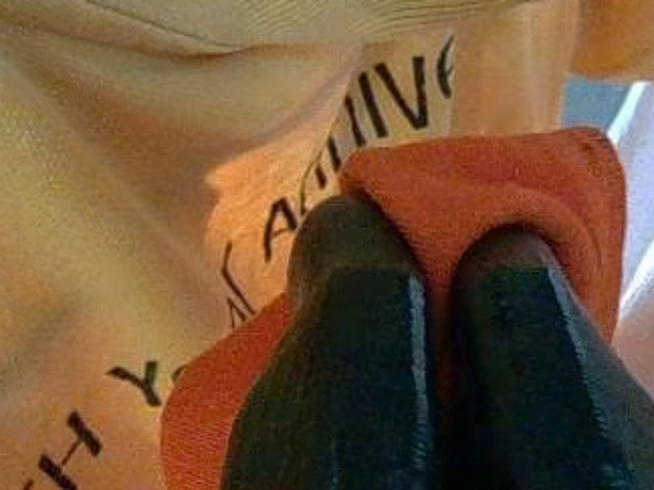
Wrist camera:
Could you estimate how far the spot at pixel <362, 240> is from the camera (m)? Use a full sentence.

The spot at pixel <362, 240> is at a depth of 0.079 m.

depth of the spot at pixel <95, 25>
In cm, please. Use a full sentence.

Relative to the camera, the spot at pixel <95, 25> sits at a depth of 10.8 cm.

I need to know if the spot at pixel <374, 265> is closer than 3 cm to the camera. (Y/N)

N.

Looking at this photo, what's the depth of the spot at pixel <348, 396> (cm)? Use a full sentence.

The spot at pixel <348, 396> lies at roughly 6.3 cm from the camera.

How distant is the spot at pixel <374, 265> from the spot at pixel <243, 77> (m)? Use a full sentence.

The distance from the spot at pixel <243, 77> to the spot at pixel <374, 265> is 0.075 m.

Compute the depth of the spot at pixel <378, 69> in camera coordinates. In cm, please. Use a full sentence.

The camera is separated from the spot at pixel <378, 69> by 23.8 cm.

